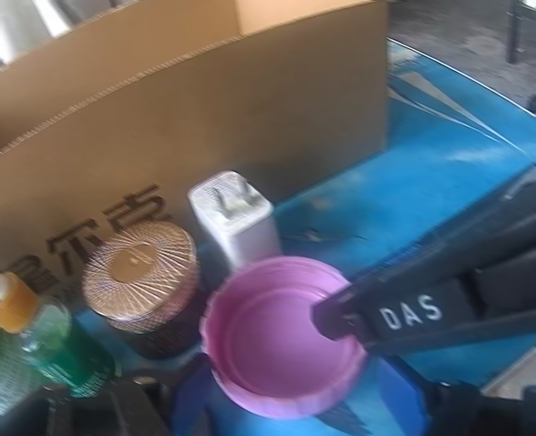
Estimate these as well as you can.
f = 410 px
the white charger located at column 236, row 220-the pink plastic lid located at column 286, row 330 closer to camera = pink plastic lid
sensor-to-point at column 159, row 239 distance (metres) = 0.188
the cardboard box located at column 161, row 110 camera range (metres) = 0.175
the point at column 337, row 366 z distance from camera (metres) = 0.139
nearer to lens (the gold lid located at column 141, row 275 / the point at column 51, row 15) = gold lid located at column 141, row 275
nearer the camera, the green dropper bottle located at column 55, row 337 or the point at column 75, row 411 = point at column 75, row 411
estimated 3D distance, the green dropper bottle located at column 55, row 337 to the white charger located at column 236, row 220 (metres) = 0.094
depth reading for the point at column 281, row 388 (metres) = 0.138
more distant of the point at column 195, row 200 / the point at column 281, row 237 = point at column 281, row 237
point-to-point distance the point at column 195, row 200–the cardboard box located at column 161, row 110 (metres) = 0.047
